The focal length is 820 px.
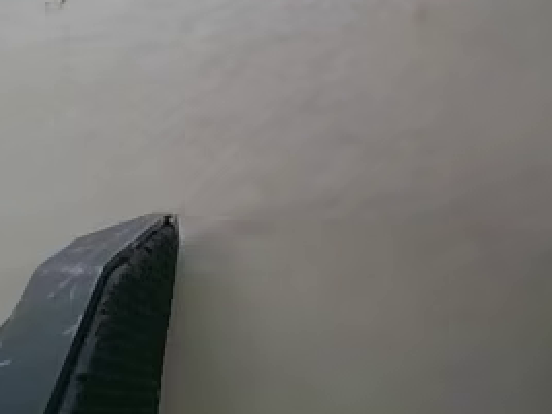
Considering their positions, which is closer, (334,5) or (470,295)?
(470,295)

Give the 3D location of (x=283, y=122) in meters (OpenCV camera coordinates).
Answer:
(0.001, -0.012, 0.118)

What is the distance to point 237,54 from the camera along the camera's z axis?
125mm

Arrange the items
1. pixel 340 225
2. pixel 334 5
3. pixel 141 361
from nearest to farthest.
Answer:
pixel 141 361 → pixel 340 225 → pixel 334 5

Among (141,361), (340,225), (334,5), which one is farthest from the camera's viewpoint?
(334,5)

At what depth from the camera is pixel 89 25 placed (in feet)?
0.421

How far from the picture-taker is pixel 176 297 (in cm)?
10.6

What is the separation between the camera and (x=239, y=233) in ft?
0.359

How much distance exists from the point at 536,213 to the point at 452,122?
18 mm

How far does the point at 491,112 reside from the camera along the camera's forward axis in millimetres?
116

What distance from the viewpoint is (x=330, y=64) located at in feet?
0.403

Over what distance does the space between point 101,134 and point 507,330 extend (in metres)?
0.062

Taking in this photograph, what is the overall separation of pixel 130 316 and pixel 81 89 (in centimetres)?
5.1

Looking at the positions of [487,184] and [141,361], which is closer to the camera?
[141,361]

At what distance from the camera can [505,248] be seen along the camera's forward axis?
10.5 cm

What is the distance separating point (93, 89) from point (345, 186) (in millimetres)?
41

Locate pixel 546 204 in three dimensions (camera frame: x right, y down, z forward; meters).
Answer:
(0.036, 0.000, 0.107)

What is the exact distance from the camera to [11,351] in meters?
0.070

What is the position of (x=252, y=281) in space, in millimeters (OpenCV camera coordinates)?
(-3, 10, 106)

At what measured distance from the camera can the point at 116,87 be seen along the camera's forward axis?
12.2 cm

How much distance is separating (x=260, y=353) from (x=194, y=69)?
46 millimetres

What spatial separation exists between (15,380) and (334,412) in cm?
4.1

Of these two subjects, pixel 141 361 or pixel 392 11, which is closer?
pixel 141 361
